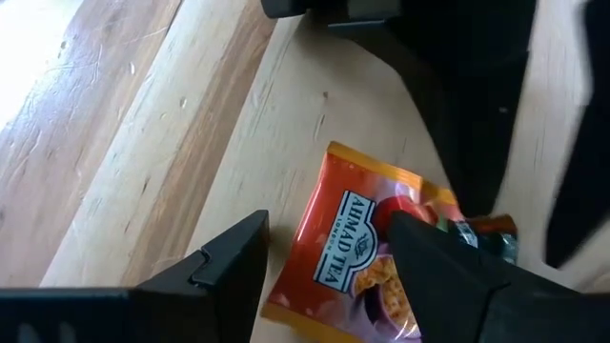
> Quick one: depth of the point at <457, 291>? In centimeters, please.
6.8 centimetres
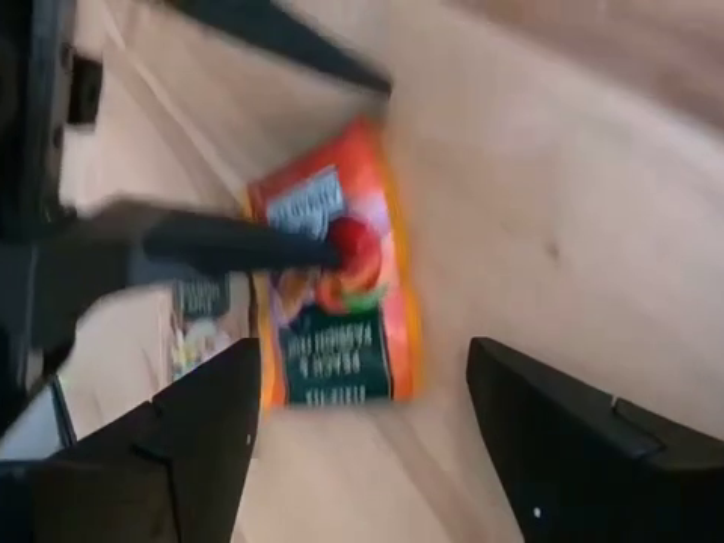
> Quick one: depth of the point at <500, 453>? In centimeters, please.
9.4 centimetres
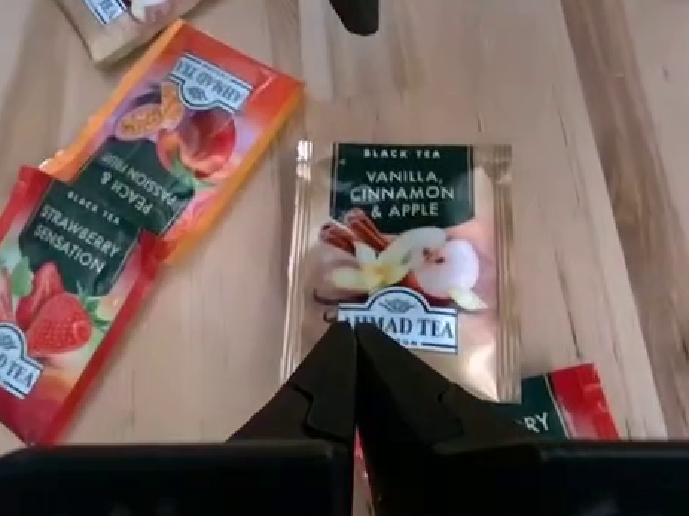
> Quick one: depth of the red strawberry sachet at <37, 301>? In centimeters, please.
15.0 centimetres
